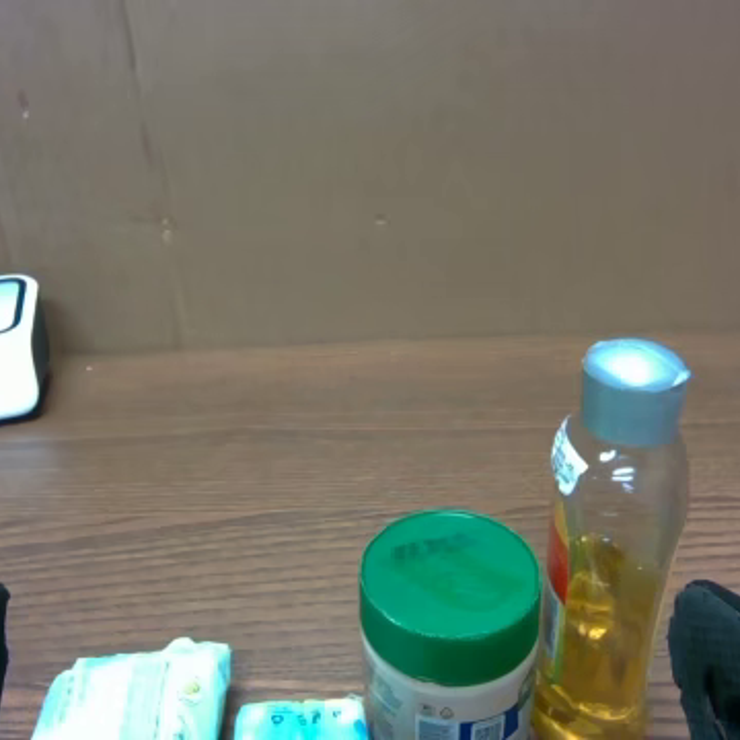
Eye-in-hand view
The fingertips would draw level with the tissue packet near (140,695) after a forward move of 10.9 cm.
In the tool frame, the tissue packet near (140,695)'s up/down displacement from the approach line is 15.2 cm down.
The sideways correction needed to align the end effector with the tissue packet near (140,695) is 8.3 cm to the left.
